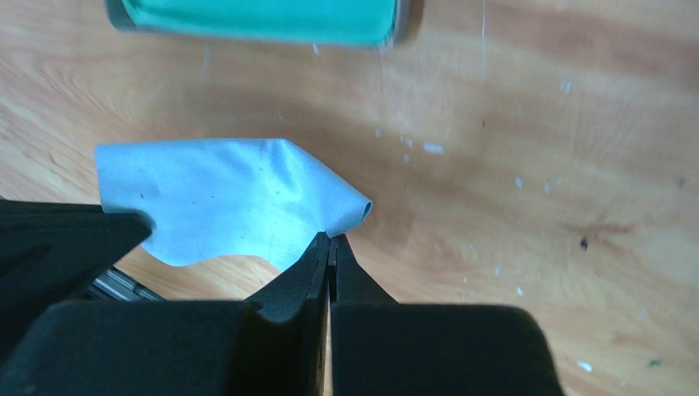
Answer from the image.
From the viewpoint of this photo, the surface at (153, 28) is 19 cm away.
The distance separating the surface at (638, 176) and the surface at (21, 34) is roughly 38 cm.
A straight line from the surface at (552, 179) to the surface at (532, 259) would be 4 cm long.
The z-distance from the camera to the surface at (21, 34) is 25 cm.
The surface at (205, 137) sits 22 cm from the camera.
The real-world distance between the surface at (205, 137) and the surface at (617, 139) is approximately 20 cm.
